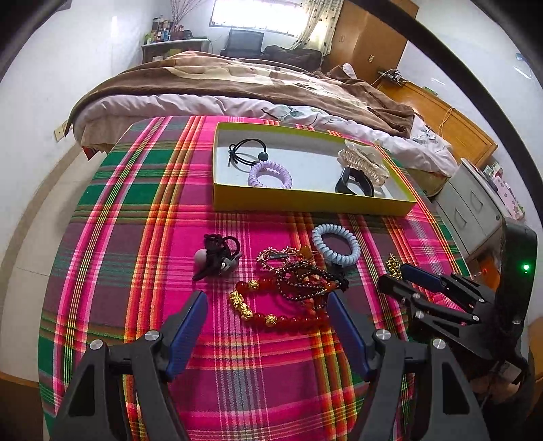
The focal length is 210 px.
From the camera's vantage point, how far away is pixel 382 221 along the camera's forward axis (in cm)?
25.2

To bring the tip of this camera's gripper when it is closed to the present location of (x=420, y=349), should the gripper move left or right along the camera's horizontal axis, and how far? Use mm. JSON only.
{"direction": "right", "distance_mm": 68}

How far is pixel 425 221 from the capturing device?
28.7cm

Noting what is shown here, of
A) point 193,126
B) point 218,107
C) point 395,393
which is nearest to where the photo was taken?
point 395,393

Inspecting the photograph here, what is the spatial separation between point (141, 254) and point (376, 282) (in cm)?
22.4

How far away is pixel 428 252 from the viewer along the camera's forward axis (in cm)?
23.9

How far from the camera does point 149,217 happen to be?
18.0cm

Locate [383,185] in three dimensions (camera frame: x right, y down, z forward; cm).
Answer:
(19.5, -8.9, 31.1)

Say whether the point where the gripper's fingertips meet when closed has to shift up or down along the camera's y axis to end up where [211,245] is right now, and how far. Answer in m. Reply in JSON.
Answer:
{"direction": "up", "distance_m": 0.028}

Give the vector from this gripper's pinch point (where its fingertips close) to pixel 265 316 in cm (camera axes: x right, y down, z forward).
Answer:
(-0.3, 2.3, 1.5)

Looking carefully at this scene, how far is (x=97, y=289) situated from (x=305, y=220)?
0.21 meters

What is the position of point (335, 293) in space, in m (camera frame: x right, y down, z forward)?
(0.037, 0.032, 0.110)

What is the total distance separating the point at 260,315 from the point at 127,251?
127 millimetres

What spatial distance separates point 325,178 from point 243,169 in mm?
113

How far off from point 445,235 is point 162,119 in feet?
1.87

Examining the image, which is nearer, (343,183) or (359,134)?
(343,183)

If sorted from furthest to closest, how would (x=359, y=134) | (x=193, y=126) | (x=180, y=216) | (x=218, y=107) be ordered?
(x=359, y=134), (x=218, y=107), (x=193, y=126), (x=180, y=216)

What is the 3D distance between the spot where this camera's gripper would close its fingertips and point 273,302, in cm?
3.2

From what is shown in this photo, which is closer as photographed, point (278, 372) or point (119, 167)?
point (278, 372)

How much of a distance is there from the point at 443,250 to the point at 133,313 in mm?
410

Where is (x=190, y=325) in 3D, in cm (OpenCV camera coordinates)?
(-3.8, 4.3, 9.0)

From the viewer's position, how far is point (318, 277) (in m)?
0.17

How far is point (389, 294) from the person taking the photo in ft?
0.57

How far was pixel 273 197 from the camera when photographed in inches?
7.80

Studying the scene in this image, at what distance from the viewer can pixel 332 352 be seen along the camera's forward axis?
14.0cm

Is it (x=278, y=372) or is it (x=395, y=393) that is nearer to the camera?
(x=395, y=393)

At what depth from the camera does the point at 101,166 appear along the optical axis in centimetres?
20.8
